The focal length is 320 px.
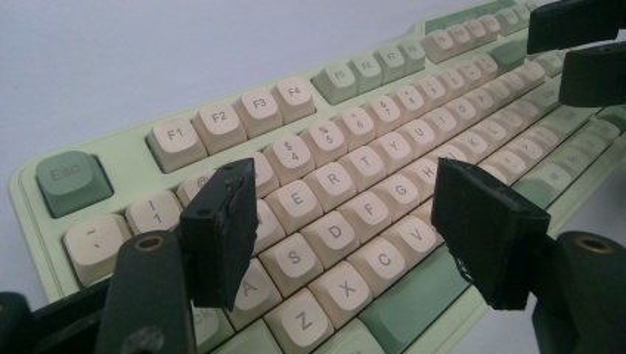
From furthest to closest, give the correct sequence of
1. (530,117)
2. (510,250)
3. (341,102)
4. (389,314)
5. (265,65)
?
1. (265,65)
2. (530,117)
3. (341,102)
4. (389,314)
5. (510,250)

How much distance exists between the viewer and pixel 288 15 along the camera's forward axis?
25.2 centimetres

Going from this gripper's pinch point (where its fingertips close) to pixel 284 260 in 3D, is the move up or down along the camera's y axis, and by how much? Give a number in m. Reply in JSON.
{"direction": "down", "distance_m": 0.027}

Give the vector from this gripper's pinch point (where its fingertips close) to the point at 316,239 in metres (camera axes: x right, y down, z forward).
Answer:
(-0.009, 0.021, 0.008)

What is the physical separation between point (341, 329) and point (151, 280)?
71 mm

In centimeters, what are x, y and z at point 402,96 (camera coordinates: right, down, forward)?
(4.6, -4.2, 16.6)

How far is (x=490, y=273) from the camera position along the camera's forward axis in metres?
0.073

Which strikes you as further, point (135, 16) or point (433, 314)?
point (135, 16)

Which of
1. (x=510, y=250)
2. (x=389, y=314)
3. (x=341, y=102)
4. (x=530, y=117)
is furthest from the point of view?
(x=530, y=117)

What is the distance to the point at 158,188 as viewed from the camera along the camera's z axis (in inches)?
4.77

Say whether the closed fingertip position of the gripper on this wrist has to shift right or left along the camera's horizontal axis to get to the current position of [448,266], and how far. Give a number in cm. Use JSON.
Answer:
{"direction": "right", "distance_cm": 4.4}

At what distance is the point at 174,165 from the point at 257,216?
0.040 m

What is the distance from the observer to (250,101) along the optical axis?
0.458 feet

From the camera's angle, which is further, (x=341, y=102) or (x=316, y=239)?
(x=341, y=102)

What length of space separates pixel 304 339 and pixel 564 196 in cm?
15.3

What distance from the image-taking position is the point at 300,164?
132 mm

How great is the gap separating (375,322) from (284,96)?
10.0cm

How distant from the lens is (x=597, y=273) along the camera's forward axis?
5.5 cm

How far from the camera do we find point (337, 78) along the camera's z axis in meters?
0.160

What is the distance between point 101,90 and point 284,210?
135mm

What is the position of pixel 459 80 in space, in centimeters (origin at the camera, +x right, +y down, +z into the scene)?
(8.6, -5.7, 18.6)

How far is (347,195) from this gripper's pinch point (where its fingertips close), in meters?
0.025

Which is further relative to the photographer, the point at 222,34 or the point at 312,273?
the point at 222,34

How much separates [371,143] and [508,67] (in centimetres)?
13.1

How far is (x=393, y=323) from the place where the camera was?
0.110 metres

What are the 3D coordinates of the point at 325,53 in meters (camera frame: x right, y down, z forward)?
(0.009, -0.091, 0.235)

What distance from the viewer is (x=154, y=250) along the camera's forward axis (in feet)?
0.216
